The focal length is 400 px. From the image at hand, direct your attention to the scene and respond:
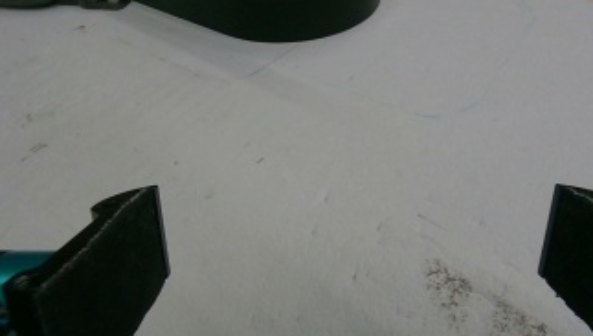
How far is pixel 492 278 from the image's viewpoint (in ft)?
0.50

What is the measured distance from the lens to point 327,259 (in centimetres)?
16.3

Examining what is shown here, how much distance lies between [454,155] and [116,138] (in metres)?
0.18

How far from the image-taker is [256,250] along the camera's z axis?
169 mm

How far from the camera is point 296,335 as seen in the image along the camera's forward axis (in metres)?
0.14

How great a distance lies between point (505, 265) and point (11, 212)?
22.4 centimetres

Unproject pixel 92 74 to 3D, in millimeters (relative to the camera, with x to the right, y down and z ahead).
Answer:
(-138, -63, 277)

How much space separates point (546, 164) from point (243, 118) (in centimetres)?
16.0

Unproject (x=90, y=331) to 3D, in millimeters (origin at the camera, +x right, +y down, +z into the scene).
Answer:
(-33, 26, 64)

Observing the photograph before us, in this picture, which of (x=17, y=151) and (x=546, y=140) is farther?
(x=17, y=151)

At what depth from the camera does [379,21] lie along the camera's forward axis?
30.3 cm

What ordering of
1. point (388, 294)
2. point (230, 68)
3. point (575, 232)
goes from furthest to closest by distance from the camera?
point (230, 68)
point (388, 294)
point (575, 232)

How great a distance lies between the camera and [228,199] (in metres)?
0.19

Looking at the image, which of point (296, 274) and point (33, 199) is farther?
point (33, 199)

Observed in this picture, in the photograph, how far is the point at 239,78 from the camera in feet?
0.86

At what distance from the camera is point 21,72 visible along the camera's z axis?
286 mm

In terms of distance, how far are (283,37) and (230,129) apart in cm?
9.7

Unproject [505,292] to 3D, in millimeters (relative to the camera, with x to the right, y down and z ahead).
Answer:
(80, 47, 147)

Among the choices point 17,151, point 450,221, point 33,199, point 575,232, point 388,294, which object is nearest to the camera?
point 575,232

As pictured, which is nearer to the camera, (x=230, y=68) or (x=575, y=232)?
(x=575, y=232)

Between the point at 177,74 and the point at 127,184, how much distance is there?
0.10m

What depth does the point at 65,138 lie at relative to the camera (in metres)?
0.23

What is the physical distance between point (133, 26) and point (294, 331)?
11.05 inches
